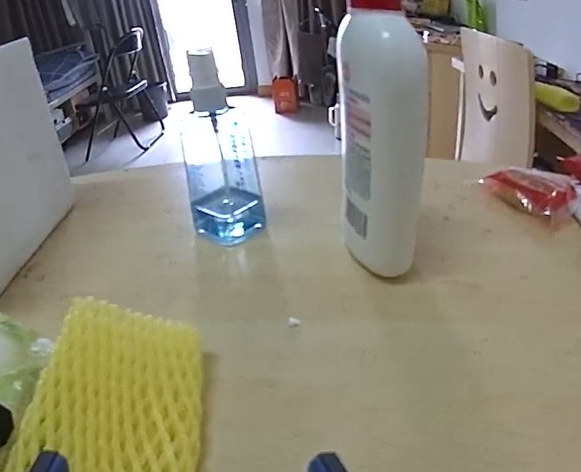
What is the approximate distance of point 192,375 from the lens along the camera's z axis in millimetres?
176

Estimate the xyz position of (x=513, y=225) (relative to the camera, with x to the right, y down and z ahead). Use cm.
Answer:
(17.5, -1.8, 31.3)

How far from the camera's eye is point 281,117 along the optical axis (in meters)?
2.997

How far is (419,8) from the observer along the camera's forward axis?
2294 mm

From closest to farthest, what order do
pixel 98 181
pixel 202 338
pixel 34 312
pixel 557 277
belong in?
pixel 202 338 < pixel 34 312 < pixel 557 277 < pixel 98 181

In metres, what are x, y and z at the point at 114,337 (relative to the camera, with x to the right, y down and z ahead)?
(-0.074, 0.042, 0.171)

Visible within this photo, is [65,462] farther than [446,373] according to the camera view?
No

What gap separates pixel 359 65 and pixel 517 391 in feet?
0.558

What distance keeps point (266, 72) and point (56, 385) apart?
3641 mm

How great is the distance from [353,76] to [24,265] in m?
0.260

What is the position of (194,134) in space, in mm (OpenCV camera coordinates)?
(-55, -63, 259)

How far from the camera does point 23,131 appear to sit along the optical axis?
281 millimetres

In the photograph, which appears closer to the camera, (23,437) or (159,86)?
(23,437)

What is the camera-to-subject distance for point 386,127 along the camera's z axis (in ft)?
0.680

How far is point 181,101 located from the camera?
11.625 feet

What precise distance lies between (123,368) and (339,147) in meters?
2.407

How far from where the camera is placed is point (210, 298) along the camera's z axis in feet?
0.797

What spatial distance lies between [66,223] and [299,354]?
24.0cm

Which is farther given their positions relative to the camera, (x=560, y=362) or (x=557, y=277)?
(x=557, y=277)

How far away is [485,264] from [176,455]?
8.74 inches

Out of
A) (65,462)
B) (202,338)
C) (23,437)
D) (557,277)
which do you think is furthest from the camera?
(557,277)

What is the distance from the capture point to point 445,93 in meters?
1.426

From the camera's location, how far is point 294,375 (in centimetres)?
19.5
